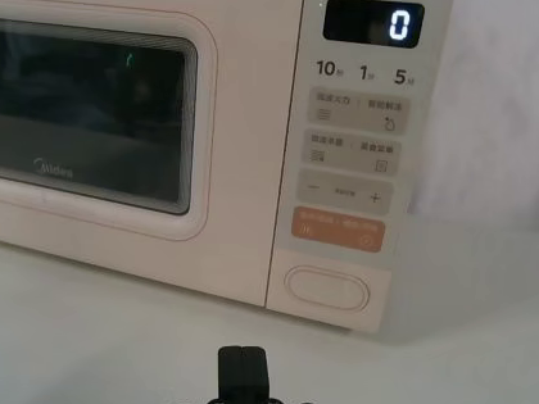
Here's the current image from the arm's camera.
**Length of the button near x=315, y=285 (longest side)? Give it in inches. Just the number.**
2.2

